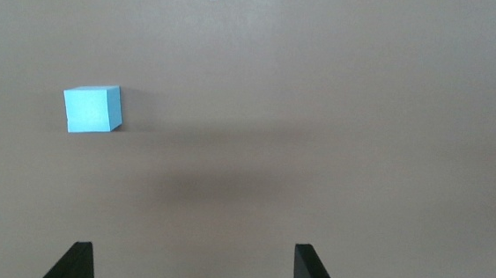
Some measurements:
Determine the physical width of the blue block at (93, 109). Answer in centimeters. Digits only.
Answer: 7.6
